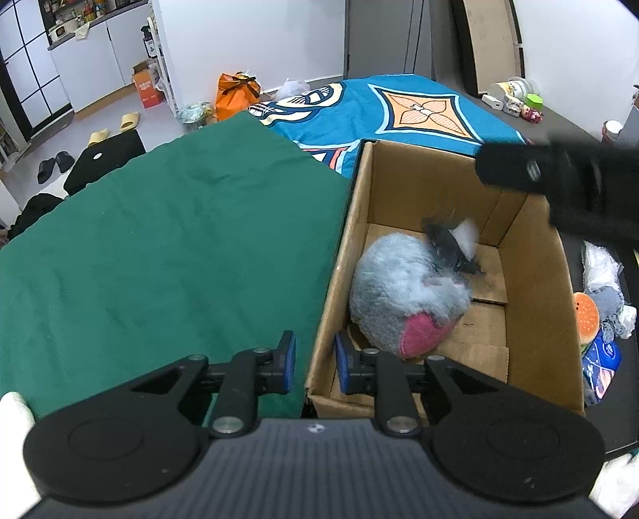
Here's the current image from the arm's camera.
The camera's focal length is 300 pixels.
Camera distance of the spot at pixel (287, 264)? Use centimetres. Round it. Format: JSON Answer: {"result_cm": 27}
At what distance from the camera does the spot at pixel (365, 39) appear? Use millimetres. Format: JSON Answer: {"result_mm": 1118}
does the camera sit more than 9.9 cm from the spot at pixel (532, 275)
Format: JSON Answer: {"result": true}
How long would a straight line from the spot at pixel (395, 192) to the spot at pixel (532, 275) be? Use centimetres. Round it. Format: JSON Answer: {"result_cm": 13}
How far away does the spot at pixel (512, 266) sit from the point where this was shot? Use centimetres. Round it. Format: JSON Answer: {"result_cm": 22}
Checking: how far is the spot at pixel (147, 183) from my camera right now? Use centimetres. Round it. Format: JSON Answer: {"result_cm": 35}
